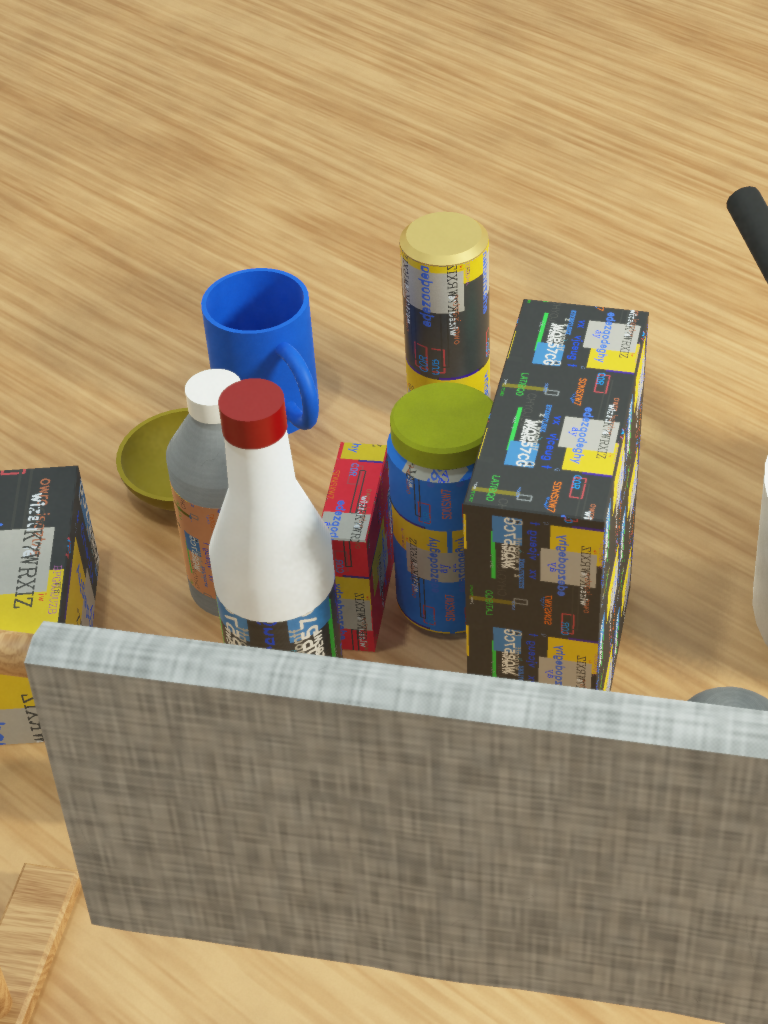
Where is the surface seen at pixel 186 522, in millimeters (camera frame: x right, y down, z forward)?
(-109, 6, 982)

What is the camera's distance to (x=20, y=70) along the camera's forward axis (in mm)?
1486

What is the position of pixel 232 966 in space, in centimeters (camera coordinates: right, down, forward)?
(-7.3, 21.9, 85.9)

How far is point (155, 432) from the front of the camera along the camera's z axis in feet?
3.67

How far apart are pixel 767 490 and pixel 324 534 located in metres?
0.25

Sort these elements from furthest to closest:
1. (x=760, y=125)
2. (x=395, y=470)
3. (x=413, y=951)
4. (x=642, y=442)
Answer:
(x=760, y=125), (x=642, y=442), (x=395, y=470), (x=413, y=951)

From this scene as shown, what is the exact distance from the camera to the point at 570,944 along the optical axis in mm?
677

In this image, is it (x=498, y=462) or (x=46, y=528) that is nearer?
(x=498, y=462)

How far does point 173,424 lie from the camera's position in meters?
1.12

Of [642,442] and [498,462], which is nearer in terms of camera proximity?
[498,462]

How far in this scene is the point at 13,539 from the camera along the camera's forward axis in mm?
969

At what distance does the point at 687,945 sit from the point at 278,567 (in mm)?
278

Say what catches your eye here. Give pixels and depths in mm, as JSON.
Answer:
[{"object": "can", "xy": [446, 301], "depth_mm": 1059}, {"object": "box", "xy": [360, 540], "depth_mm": 939}]

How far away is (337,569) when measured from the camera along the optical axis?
3.139ft

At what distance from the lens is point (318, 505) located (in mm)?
1088

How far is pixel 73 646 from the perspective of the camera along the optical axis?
2.074 feet

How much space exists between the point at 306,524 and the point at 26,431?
367 millimetres

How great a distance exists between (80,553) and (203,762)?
37.3cm
